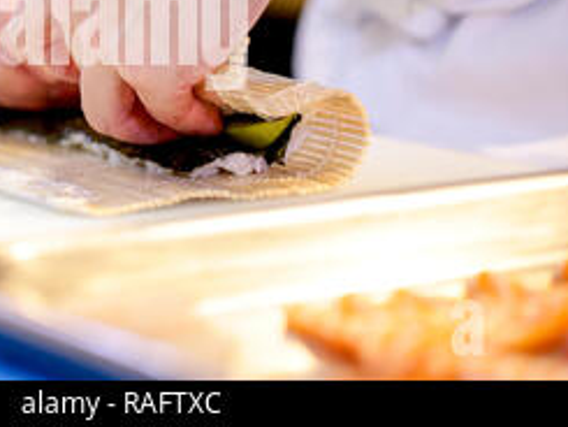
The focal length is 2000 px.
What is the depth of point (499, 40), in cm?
89.9
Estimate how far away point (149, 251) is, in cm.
65.8
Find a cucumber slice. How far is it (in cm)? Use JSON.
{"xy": [256, 131], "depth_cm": 81.4}
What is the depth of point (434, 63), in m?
0.929
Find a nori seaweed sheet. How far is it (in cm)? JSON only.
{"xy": [154, 154], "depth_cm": 83.0}
